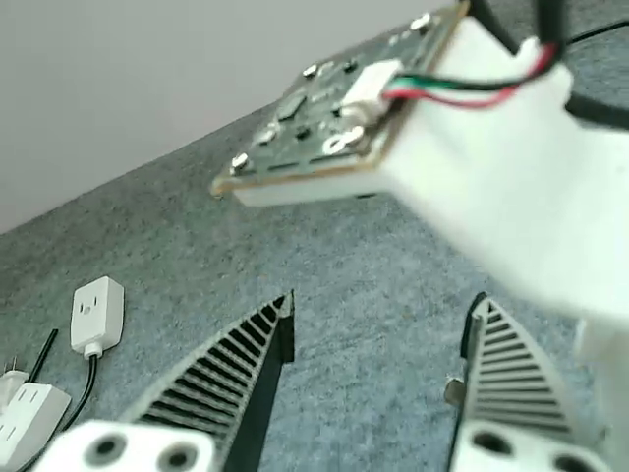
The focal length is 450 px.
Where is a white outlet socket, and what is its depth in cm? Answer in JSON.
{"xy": [96, 309], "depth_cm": 30.0}
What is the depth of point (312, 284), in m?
0.260
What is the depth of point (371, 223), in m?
0.274
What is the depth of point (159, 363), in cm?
26.5
